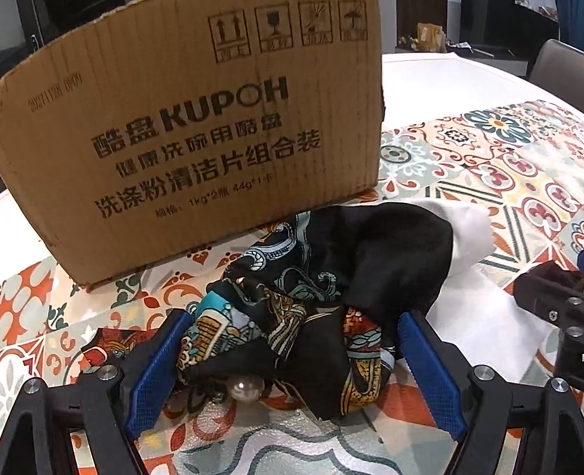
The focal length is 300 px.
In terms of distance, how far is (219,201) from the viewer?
0.552 ft

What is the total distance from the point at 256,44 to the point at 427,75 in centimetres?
44.6

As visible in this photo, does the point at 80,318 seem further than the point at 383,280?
Yes

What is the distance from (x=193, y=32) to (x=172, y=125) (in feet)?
0.153

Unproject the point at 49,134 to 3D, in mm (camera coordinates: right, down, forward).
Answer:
(-119, -50, 102)

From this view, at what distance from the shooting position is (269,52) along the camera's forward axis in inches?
4.75

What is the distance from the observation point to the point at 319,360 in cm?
9.5

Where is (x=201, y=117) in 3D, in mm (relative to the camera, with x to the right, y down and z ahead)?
(-44, -58, 131)

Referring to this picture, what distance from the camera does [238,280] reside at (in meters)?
0.108

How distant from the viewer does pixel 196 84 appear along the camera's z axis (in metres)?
0.119

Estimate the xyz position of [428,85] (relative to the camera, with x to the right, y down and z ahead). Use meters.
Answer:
(0.215, -0.240, 0.387)

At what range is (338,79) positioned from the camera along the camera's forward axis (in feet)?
0.463

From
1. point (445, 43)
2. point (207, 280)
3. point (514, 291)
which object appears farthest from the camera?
point (445, 43)

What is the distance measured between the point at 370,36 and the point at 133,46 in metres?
0.119

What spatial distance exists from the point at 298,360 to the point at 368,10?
0.548ft

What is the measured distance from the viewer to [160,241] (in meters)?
0.172

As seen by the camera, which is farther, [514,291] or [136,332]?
[136,332]

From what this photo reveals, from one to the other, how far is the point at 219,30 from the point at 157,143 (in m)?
0.063

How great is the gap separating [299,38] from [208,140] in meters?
0.069

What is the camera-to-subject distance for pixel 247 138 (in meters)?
0.148

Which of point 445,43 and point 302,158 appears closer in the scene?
point 302,158

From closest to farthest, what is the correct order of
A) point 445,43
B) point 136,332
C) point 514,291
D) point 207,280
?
point 514,291
point 136,332
point 207,280
point 445,43

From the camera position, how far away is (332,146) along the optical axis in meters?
0.170
